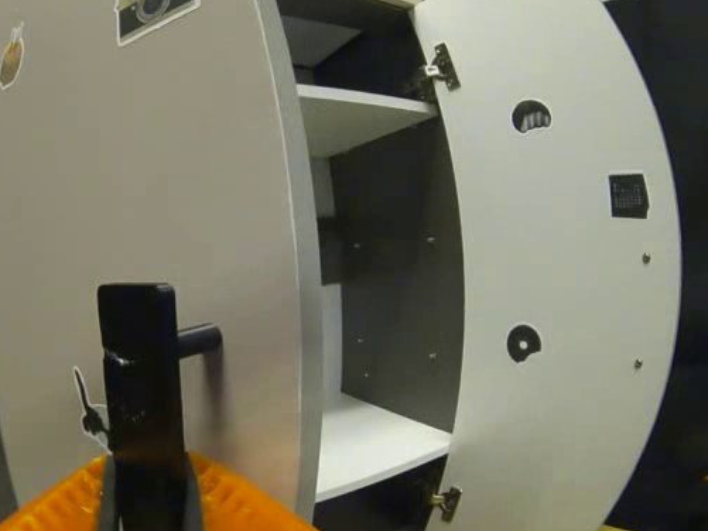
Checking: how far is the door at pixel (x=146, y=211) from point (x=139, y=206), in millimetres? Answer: 4 millimetres or so.
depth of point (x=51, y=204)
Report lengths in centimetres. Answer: About 16.9 centimetres.
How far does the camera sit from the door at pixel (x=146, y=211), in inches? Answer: Close to 5.7 inches.
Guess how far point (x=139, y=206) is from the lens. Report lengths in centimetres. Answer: Roughly 14.5 centimetres from the viewpoint.
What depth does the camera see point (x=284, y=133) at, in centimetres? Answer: It's about 12.5 centimetres away.
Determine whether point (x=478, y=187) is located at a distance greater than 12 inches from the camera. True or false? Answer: True
